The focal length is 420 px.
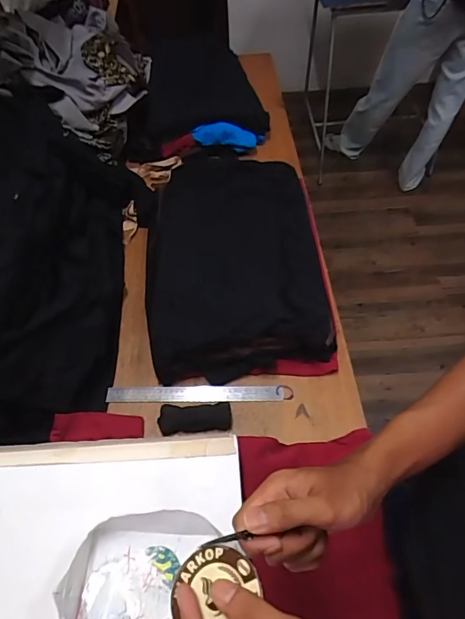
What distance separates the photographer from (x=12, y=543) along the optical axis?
19.89 inches

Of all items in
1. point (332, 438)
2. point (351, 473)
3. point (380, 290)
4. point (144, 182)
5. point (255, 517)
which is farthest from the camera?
point (380, 290)

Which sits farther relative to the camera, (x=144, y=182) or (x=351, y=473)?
(x=144, y=182)

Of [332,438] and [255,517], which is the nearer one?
[255,517]

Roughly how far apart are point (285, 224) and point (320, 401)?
418 mm

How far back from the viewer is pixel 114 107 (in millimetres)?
1058

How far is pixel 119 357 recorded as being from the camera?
85.1 cm

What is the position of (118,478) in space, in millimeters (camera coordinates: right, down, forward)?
(-147, 219, 545)

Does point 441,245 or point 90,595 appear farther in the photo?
point 441,245

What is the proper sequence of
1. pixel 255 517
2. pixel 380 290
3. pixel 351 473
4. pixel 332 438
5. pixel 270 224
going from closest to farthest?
pixel 255 517, pixel 351 473, pixel 332 438, pixel 270 224, pixel 380 290

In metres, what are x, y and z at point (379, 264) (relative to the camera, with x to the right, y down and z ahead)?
(0.689, -0.214, 1.980)

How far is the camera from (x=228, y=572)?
0.302 metres

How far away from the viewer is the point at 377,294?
187.4cm

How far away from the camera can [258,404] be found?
0.774 m

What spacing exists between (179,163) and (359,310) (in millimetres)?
1058

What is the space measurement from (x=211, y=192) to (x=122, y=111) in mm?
317

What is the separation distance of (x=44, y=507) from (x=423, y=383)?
148.1 cm

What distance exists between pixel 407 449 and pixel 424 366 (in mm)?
1436

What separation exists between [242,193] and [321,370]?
463mm

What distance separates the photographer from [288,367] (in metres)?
0.803

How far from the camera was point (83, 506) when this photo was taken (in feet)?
1.721

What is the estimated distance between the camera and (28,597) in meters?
0.472

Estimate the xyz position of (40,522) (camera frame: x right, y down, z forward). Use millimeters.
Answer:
(-236, 262, 517)
